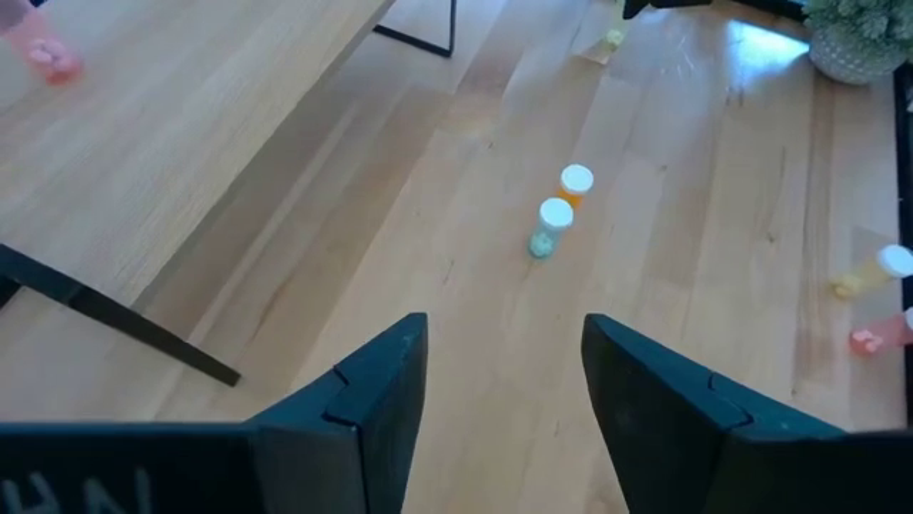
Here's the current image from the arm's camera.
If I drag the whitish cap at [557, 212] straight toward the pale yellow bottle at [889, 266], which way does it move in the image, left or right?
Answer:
Right
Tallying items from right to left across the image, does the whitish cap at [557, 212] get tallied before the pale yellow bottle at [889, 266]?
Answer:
No
